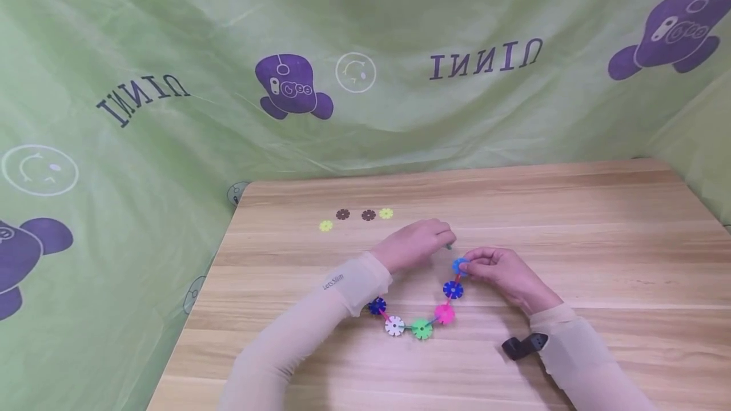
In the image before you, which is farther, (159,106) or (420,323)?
(159,106)

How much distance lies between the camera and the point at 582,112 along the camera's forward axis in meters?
0.526

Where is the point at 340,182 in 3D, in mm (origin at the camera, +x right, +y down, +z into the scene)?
(-69, -68, 700)

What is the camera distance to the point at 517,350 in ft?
1.271

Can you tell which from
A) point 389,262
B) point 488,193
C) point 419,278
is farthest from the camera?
point 488,193

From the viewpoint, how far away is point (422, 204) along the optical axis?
24.21 inches

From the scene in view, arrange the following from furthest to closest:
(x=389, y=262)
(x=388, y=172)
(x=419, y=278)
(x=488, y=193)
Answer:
(x=388, y=172), (x=488, y=193), (x=419, y=278), (x=389, y=262)

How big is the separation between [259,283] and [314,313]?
27.1 centimetres

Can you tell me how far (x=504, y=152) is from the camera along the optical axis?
2.043 ft

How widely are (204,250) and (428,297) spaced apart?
0.501 meters

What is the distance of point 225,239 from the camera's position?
631 mm

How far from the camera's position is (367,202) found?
643 millimetres

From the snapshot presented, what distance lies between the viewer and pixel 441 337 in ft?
1.443

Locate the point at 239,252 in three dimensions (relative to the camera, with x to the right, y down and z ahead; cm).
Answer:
(-28.9, 11.9, 60.5)

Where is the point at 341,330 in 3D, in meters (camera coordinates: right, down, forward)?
(-0.043, 0.241, 0.464)

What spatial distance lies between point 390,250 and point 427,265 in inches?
5.49

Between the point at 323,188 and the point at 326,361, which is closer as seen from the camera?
the point at 326,361

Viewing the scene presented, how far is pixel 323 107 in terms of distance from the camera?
1.664 ft

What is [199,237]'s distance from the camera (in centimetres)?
59.2

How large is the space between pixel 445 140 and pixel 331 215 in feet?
1.060

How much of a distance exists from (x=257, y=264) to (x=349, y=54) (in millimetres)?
497

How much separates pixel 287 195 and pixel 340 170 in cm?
15.6

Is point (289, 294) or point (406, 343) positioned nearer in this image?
point (406, 343)
